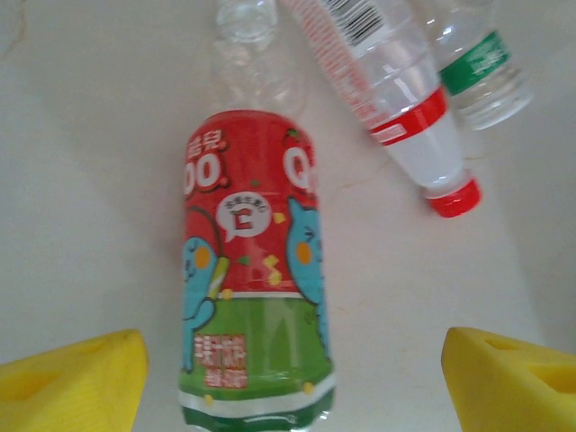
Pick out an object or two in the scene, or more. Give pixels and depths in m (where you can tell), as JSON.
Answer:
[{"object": "red-cap bottle", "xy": [405, 118], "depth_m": 0.190}, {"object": "red-and-green bottle", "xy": [253, 288], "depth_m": 0.126}, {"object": "green-band bottle", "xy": [477, 63]}]

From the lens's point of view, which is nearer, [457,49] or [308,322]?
[308,322]

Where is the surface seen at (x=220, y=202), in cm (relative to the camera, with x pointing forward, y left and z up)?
(13.6, 2.6, 0.5)

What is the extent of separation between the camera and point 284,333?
0.407 ft

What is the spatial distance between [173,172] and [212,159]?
0.176 ft

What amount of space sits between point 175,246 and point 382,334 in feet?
0.435

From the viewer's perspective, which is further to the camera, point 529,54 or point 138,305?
point 529,54

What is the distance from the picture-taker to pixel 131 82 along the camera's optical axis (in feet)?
0.605

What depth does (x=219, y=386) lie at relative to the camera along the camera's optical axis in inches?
4.66

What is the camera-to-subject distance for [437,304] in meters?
0.230

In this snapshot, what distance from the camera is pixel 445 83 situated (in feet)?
0.734

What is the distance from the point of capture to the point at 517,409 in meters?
0.064

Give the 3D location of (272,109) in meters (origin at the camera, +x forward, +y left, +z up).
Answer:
(0.208, 0.010, 0.063)

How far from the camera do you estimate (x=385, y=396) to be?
0.210 meters

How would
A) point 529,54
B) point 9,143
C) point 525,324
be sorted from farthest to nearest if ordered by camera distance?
point 529,54 > point 525,324 > point 9,143

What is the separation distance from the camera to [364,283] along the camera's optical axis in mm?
214

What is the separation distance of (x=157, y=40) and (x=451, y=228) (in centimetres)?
21.6

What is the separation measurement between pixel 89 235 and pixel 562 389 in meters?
0.183
